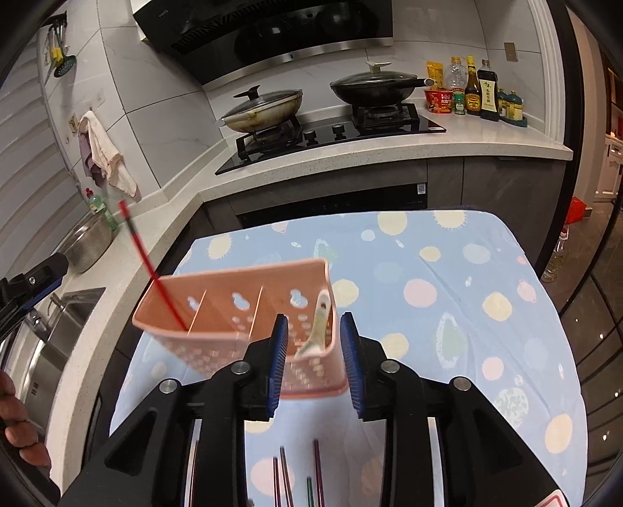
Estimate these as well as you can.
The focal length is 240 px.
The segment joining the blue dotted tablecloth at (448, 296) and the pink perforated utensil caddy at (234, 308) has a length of 26 cm.
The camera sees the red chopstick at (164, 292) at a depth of 22 cm.
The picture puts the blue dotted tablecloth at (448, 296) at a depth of 28 cm.
